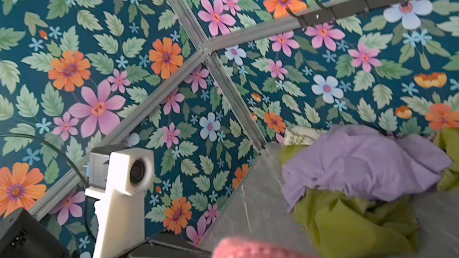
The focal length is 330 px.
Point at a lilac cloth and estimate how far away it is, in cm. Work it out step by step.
Location: (359, 162)
Edges: (282, 170), (448, 157)
Size in the image = sqrt((448 - 282)^2 + (170 - 157)^2) = 167 px
True size ≈ 37.2 cm
Depth = focal length * true size / size in the image = 330 * 37.2 / 167 = 73.5 cm
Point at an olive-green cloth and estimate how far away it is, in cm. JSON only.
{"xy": [352, 227], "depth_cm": 64.1}
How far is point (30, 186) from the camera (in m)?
0.778
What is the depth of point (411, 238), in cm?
65.0
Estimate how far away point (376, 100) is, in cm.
81.0
